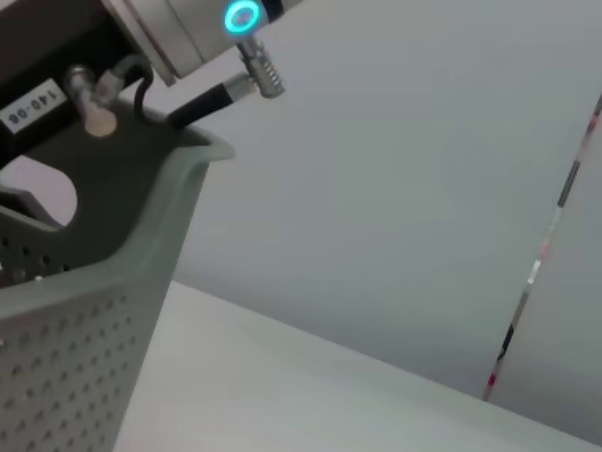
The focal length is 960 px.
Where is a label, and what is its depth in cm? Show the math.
Location: (45, 97)
Endpoints: (4, 124), (60, 89)
Size in the image = √((60 − 4)² + (124 − 89)²) = 66 px
True size ≈ 2.1 cm
Distance = focal length × true size / size in the image = 960 × 2.1 / 66 = 30.5 cm
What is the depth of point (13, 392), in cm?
26.9
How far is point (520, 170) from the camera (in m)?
0.838
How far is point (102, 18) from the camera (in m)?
0.316
